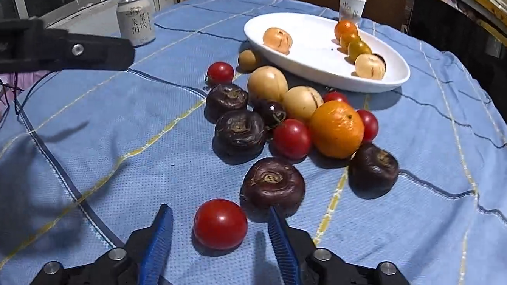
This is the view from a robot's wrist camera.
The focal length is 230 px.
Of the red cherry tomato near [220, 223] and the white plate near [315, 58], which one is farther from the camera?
The white plate
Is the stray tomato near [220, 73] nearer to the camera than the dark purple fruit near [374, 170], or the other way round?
The dark purple fruit
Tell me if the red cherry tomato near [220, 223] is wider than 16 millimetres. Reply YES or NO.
YES
